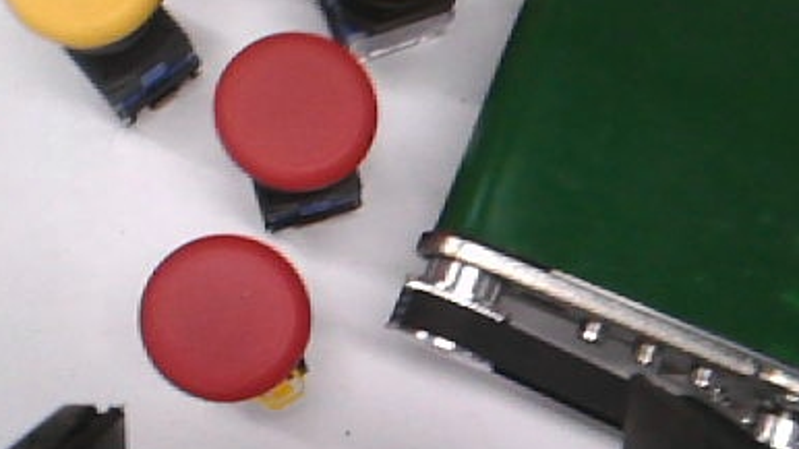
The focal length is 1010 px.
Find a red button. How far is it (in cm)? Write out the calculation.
Pixel: (297, 100)
Edge pixels: (216, 112), (375, 112)
Span in the image = 375 - 216 = 159 px
True span ~ 3.7 cm
Depth = focal length * true span / span in the image = 1010 * 3.7 / 159 = 23.5 cm
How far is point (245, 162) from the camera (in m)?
0.232
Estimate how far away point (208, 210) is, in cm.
30.5
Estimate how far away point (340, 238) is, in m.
0.306
